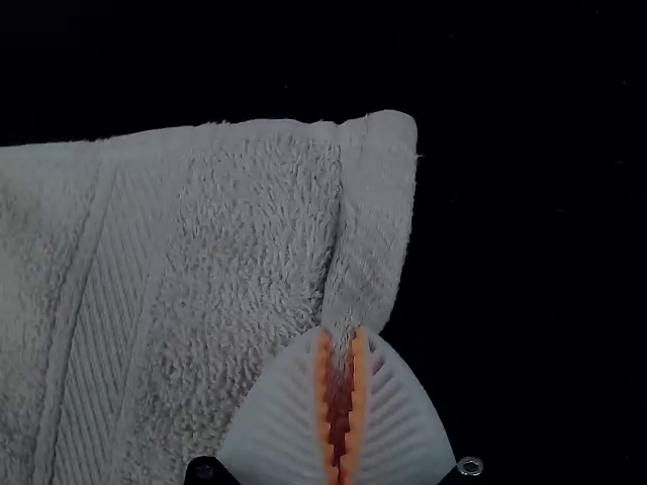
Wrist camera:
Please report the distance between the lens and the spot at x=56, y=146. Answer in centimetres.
15.4 centimetres
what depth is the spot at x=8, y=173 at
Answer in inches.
5.7 inches
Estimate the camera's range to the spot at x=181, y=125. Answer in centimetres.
15.0 centimetres
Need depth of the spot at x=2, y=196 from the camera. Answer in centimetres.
14.0 centimetres
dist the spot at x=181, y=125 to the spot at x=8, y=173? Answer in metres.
0.060 metres
